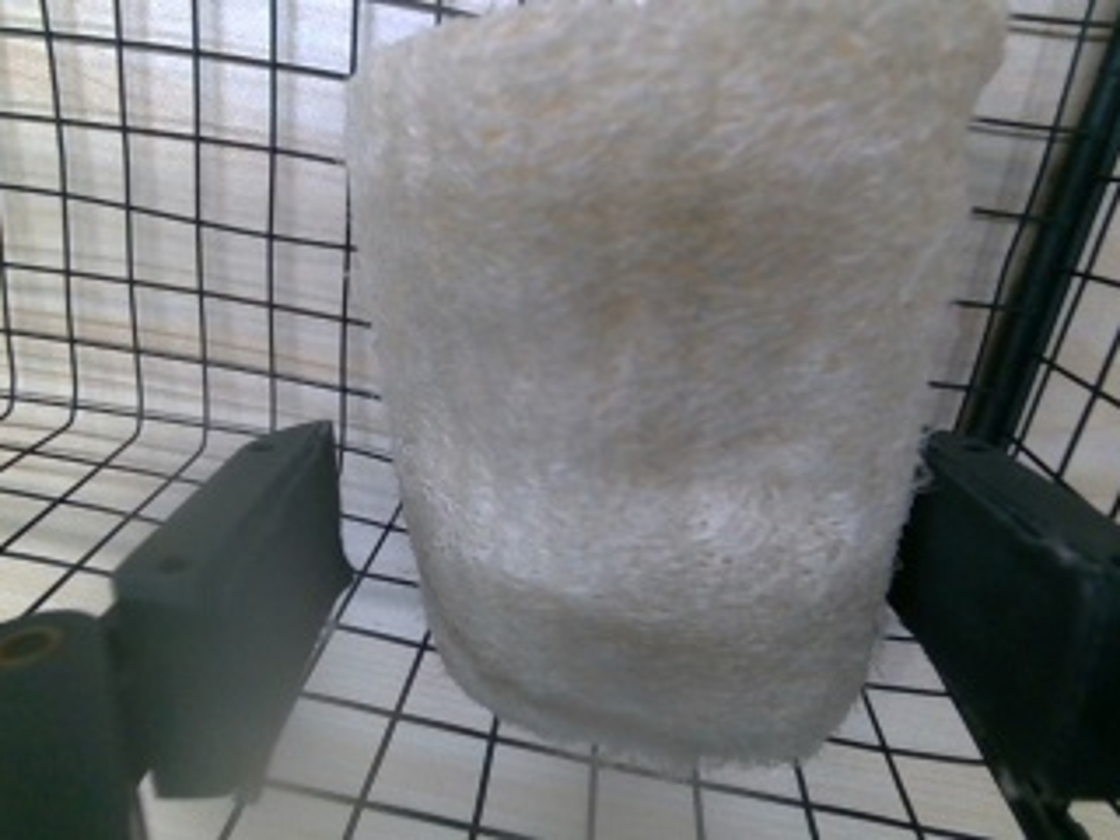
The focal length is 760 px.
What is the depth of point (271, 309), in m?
0.13
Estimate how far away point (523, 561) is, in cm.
6.3
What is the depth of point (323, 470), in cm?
9.2
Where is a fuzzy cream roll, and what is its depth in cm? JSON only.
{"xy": [659, 176], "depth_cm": 4.7}
